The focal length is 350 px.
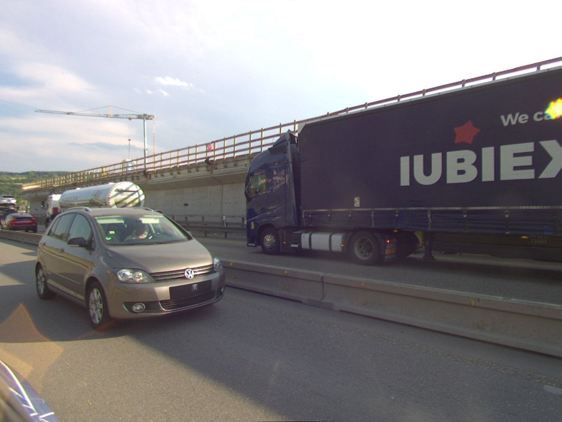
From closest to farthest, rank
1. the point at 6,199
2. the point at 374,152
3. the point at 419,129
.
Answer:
the point at 419,129
the point at 374,152
the point at 6,199

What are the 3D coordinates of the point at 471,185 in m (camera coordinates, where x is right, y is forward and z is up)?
(4.09, 7.35, 0.54)

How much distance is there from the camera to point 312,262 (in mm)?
10027

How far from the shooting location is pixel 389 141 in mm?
8617

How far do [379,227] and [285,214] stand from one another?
3.34m

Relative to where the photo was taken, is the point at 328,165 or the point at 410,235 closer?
the point at 410,235

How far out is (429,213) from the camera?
314 inches

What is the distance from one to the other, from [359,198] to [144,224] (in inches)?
210

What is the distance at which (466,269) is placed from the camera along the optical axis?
822 cm

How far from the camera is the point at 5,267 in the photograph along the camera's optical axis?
10.3 meters

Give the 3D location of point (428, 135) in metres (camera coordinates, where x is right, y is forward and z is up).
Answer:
(3.43, 7.98, 1.70)

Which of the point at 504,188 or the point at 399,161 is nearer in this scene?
the point at 504,188

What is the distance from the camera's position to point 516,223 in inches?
267

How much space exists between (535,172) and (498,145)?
85cm

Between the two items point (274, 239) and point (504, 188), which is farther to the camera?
point (274, 239)

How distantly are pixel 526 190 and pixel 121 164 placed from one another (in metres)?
36.4

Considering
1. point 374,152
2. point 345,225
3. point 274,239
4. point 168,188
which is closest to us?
point 374,152

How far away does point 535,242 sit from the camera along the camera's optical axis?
699 cm

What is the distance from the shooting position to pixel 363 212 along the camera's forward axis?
9181mm

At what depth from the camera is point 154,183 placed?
31348 millimetres

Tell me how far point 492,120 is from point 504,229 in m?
2.20

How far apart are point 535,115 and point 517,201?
1.63 metres

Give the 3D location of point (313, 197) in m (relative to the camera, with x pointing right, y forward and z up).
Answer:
(0.98, 10.29, 0.40)
